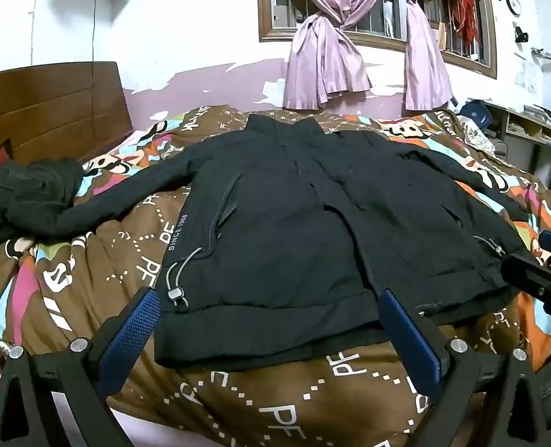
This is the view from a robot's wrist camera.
The range from the camera to the surface at (404, 270) is 21.1 centimeters.
The distance from the surface at (62, 124) to the surface at (404, 270) is 122.9 centimeters.
The range from the camera to the surface at (334, 50) is 113.4 centimeters.
